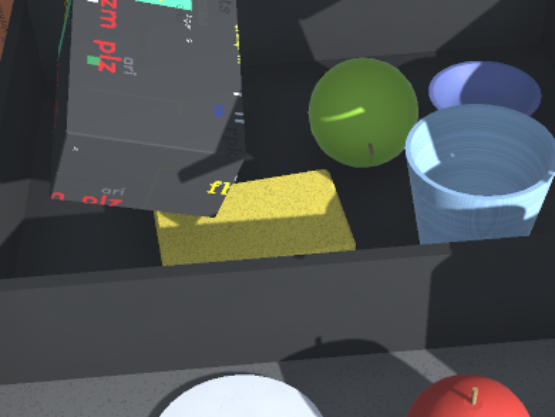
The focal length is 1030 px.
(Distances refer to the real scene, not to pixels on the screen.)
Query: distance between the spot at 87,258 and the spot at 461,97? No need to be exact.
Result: My estimate is 12 in.
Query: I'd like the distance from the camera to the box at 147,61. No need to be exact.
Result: I'd estimate 22 in.
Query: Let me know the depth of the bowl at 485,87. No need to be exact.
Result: Somewhere near 29 in.
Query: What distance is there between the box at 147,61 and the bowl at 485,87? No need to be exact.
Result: Somewhere around 11 in.
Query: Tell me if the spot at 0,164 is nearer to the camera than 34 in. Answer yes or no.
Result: yes
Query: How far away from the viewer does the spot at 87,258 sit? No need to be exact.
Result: It's 25 in away.
